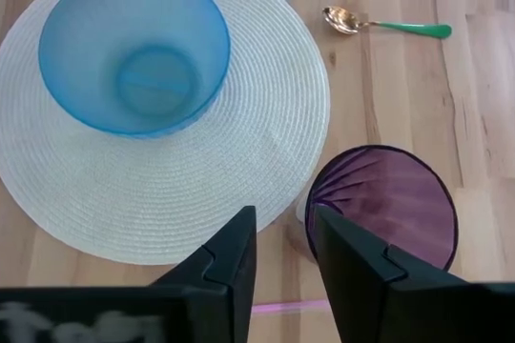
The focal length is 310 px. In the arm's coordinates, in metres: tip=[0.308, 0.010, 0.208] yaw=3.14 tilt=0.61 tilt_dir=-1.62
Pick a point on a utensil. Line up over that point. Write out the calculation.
Utensil: pixel (343, 20)
Spot straight below the gripper: (266, 240)
Error right in the image ≈ 0.094 m
Error up in the image ≈ 0.257 m
Image right, in the arm's axes = (cos(yaw), sin(yaw)) = (cos(3.14), sin(3.14)) = (-1.000, 0.002)
Image up, in the arm's axes = (-sin(yaw), cos(yaw)) = (-0.002, -1.000)
Move = error right × image right + error up × image up = 0.094 × (-1.000, 0.002) + 0.257 × (-0.002, -1.000) = (-0.095, -0.257) m
Goal = tip + move = (0.308, 0.010) + (-0.095, -0.257) = (0.213, -0.247) m
Distance to move = √((-0.095)² + (-0.257)²) = 0.274 m
Lined up already (within 0.02 m)? 0.274 ≥ 0.02, so no
